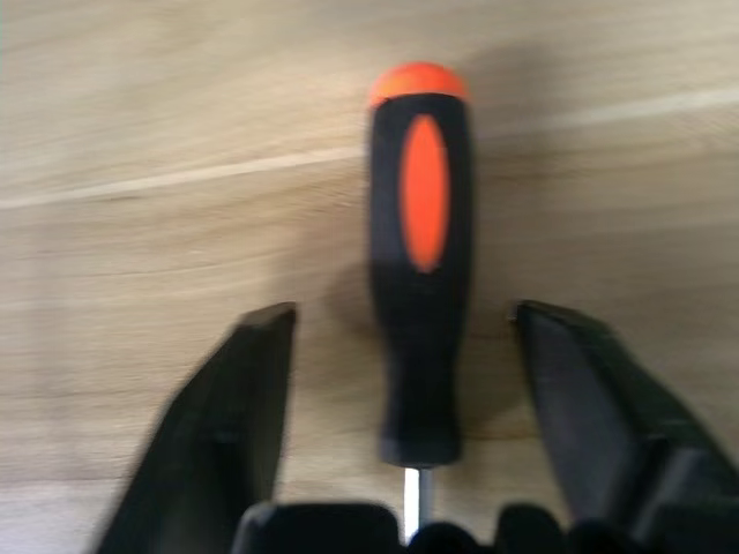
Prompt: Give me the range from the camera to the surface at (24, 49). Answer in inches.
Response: I'd estimate 6.3 in.

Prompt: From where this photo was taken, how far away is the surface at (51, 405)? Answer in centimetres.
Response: Depth: 13.5 cm.

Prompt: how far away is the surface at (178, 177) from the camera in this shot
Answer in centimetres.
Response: I'd estimate 14.0 cm.

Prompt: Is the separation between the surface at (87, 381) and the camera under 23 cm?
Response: yes

